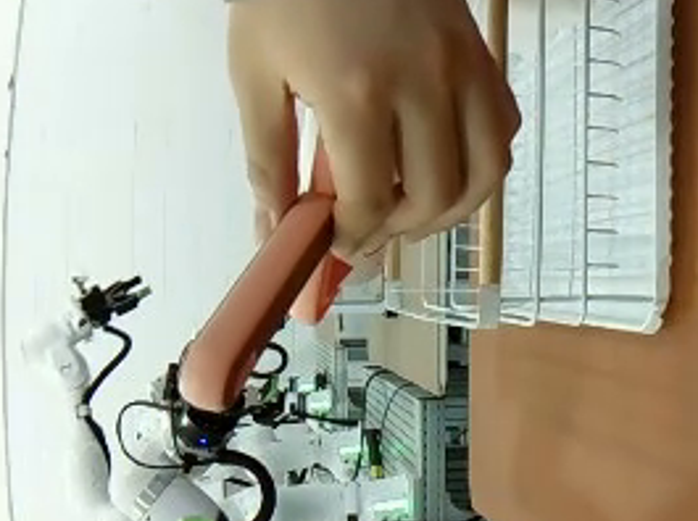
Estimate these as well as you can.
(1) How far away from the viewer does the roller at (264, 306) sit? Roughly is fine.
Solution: 0.34 m
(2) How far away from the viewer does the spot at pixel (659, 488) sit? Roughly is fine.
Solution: 0.66 m
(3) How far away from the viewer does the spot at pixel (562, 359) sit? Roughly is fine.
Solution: 0.89 m
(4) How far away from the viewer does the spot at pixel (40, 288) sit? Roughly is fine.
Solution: 4.84 m
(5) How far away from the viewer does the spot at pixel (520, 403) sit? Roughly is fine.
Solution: 1.01 m
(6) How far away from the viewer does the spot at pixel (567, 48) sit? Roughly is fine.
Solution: 0.65 m
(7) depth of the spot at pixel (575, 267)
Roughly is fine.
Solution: 0.67 m
